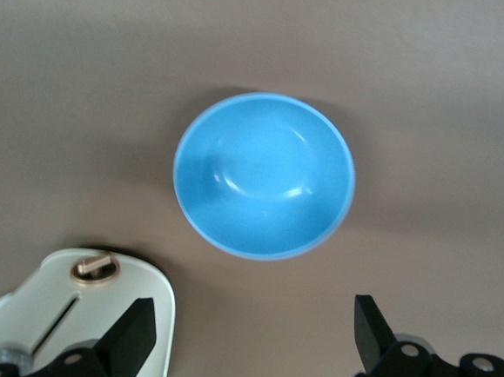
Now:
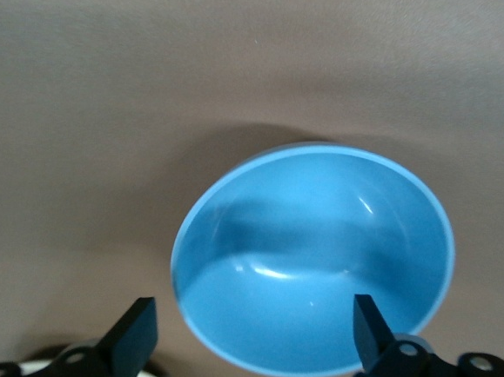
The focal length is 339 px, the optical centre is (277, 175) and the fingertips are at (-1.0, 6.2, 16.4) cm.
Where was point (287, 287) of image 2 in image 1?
[249, 201]
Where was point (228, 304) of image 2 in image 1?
[210, 206]
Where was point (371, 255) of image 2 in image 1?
[303, 182]
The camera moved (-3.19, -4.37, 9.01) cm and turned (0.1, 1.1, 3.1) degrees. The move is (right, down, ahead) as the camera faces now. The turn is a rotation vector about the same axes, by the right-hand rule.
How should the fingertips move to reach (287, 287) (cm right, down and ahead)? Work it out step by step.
Match in image 1: (249, 201)
Lens distortion: small
Without the rotation = (249, 201) rotated by (-0.1, -1.1, -3.1) degrees = (244, 203)
Shift in y = 203 - 287 = -84 px
Pixels from centre = 203 - 175 = 28 px
Depth = (focal length * move down - pixels from centre * move ahead) / shift = (339 * (-4.37) - 28 * 9.01) / (-84) = (-1481.43 - 252.28) / (-84) = -1733.71 / (-84) = 20.6 cm
Right of the camera = (x - centre x) * depth / focal length = (287 - 277) * 20.6 / 339 = 0.6 cm
Down from the camera = (y - centre y) * depth / focal length = (287 - 175) * 20.6 / 339 = 6.8 cm
From the fingertips = (right, down, depth) - fingertips = (0.6, 6.8, 20.6) - (-1.0, 6.2, 16.4) = (1.6, 0.6, 4.2) cm
Between the fingers? no
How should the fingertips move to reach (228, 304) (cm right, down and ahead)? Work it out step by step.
Match in image 1: (210, 206)
Lens distortion: small
Without the rotation = (210, 206) rotated by (-0.1, -1.1, -3.1) degrees = (205, 210)
Shift in y = 210 - 304 = -94 px
Pixels from centre = 210 - 175 = 35 px
Depth = (focal length * move down - pixels from centre * move ahead) / shift = (339 * (-4.37) - 35 * 9.01) / (-94) = (-1481.43 - 315.35) / (-94) = -1796.78 / (-94) = 19.1 cm
Right of the camera = (x - centre x) * depth / focal length = (228 - 277) * 19.1 / 339 = -2.8 cm
Down from the camera = (y - centre y) * depth / focal length = (304 - 175) * 19.1 / 339 = 7.3 cm
From the fingertips = (right, down, depth) - fingertips = (-2.8, 7.3, 19.1) - (-1.0, 6.2, 16.4) = (-1.8, 1.1, 2.7) cm
Between the fingers? no
